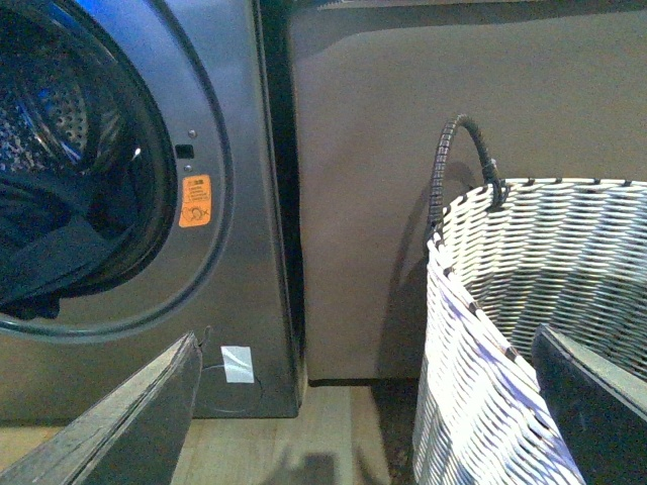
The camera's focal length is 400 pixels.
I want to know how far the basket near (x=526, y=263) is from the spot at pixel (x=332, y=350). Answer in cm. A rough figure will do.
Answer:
30
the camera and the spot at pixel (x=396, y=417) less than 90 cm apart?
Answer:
yes
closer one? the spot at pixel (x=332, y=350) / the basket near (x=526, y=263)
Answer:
basket near (x=526, y=263)
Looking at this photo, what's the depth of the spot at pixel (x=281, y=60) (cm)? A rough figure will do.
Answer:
41
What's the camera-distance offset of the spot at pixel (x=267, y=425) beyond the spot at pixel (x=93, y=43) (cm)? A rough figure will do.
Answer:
29
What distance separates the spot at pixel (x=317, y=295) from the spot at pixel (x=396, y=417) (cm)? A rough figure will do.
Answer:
28
